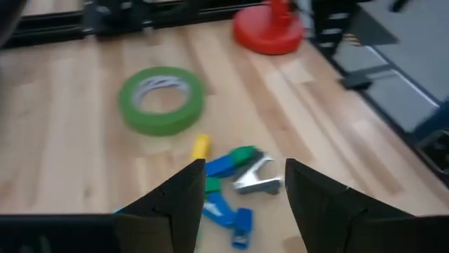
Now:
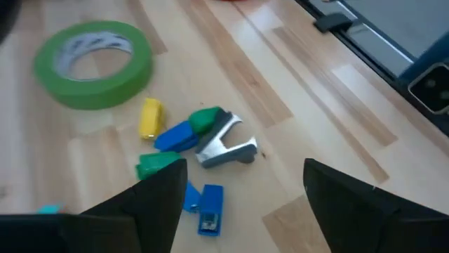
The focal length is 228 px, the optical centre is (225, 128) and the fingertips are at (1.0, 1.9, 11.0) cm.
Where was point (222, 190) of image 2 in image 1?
[252, 213]
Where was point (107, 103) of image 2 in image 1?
[167, 133]
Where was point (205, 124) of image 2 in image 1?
[243, 158]
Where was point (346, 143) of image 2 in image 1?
[357, 187]
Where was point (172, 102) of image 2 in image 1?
[218, 137]
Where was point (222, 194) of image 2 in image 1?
[251, 216]
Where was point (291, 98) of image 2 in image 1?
[314, 144]
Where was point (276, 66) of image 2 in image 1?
[303, 115]
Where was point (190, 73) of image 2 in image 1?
[233, 114]
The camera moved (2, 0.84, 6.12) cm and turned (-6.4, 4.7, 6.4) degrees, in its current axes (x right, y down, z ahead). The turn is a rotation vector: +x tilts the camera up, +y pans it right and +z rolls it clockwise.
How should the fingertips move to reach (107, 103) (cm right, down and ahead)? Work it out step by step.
In image 1: (167, 133)
Lens distortion: small
Without the rotation = (167, 133) rotated by (6.4, -4.7, -6.4) degrees = (146, 115)
Parallax in x = 146 − 107 = 39 px
Pixels from centre = 146 − 225 = -79 px
Depth = (focal length × move right − pixels from centre × move ahead) / parallax = (228 × 2 − (-79) × 6.12) / 39 = (456 − (-483.48)) / 39 = 939.48 / 39 = 24.1 cm
Right of the camera = (x − centre x) × depth / focal length = (107 − 225) × 24.1 / 228 = -12.5 cm
Down from the camera = (y − centre y) × depth / focal length = (103 − 128) × 24.1 / 228 = -2.6 cm
Offset = (right, down, depth) − fingertips = (-12.5, -2.6, 24.1) − (1.0, 1.9, 11.0) = (-13.5, -4.5, 13.1) cm
Between the fingers? no
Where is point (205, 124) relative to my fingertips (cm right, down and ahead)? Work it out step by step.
In image 1: (243, 158)
Lens distortion: small
Without the rotation = (243, 158) rotated by (6.4, -4.7, -6.4) degrees = (226, 131)
Parallax in x = 226 − 205 = 21 px
Pixels from centre = 226 − 225 = 1 px
Depth = (focal length × move right − pixels from centre × move ahead) / parallax = (228 × 2 − 1 × 6.12) / 21 = (456 − 6.12) / 21 = 449.88 / 21 = 21.4 cm
Right of the camera = (x − centre x) × depth / focal length = (205 − 225) × 21.4 / 228 = -1.9 cm
Down from the camera = (y − centre y) × depth / focal length = (124 − 128) × 21.4 / 228 = -0.4 cm
Offset = (right, down, depth) − fingertips = (-1.9, -0.4, 21.4) − (1.0, 1.9, 11.0) = (-2.9, -2.3, 10.4) cm
Between the fingers? no
